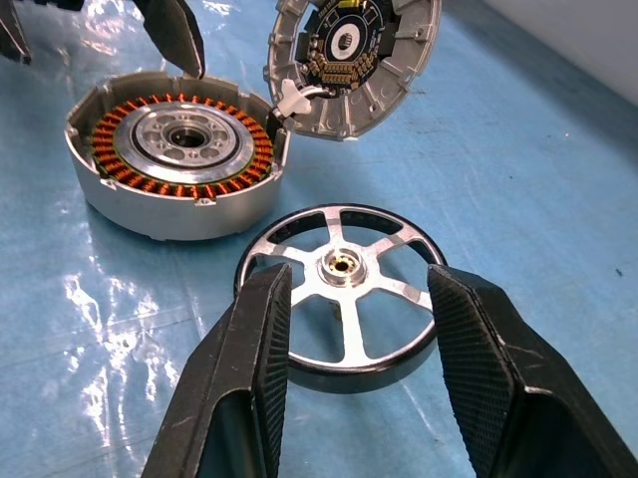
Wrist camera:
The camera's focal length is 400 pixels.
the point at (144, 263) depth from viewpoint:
6.4 in
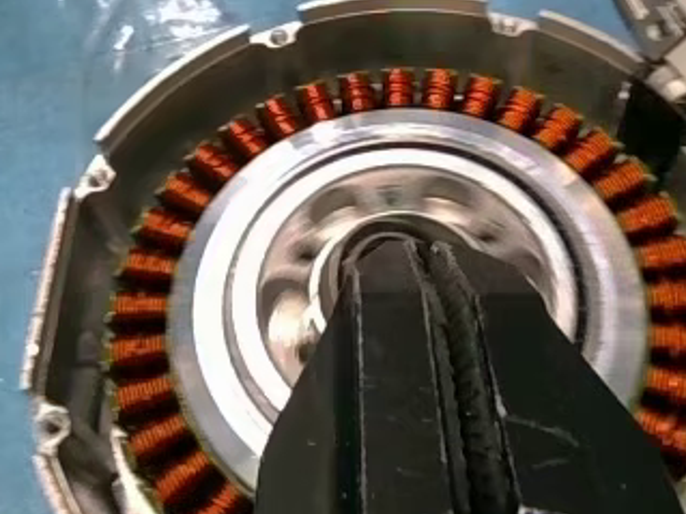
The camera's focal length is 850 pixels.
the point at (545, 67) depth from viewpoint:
4.8 in
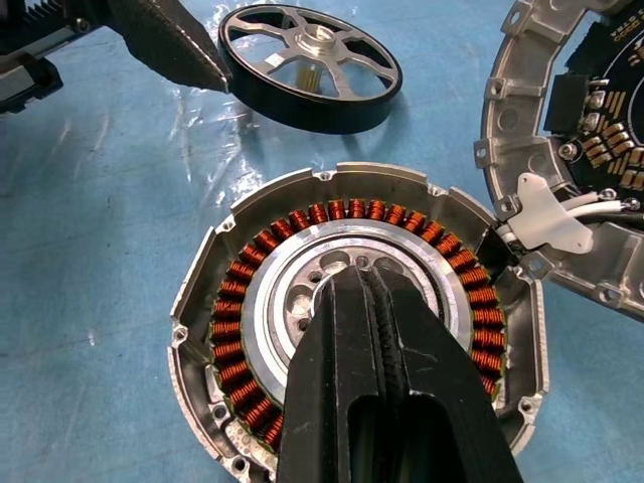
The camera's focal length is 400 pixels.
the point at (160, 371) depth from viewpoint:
5.0 in
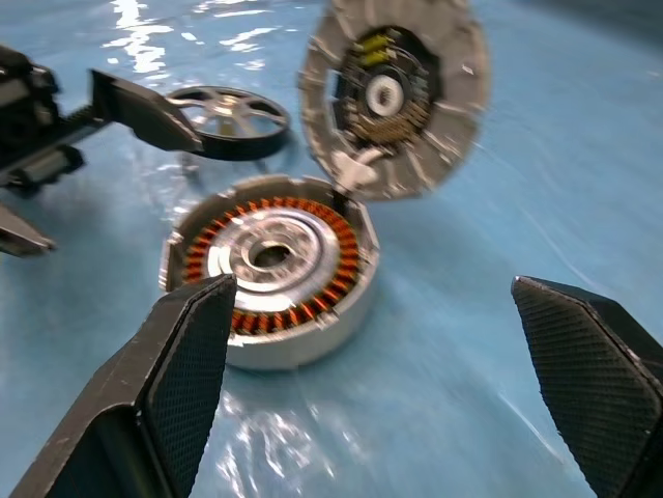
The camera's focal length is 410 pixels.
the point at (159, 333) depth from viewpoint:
2.8 in
